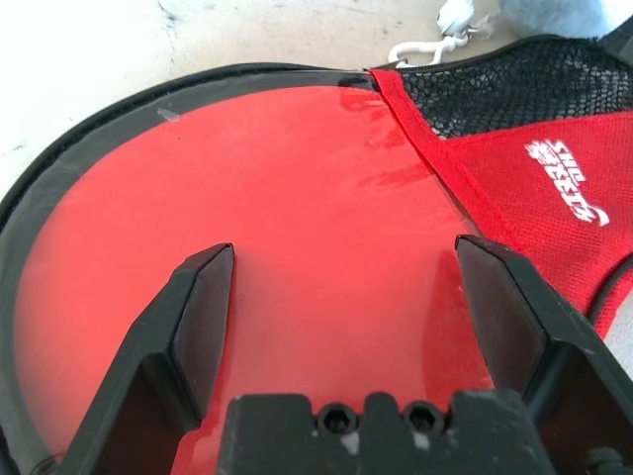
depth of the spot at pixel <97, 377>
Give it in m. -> 0.112 m.
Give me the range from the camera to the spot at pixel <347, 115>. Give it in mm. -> 161 mm.
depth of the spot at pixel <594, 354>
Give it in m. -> 0.071 m.
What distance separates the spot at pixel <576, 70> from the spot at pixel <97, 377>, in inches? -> 8.7 in.
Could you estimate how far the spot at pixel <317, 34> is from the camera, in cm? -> 22.2 cm.
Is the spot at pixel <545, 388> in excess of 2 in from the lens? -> Yes.
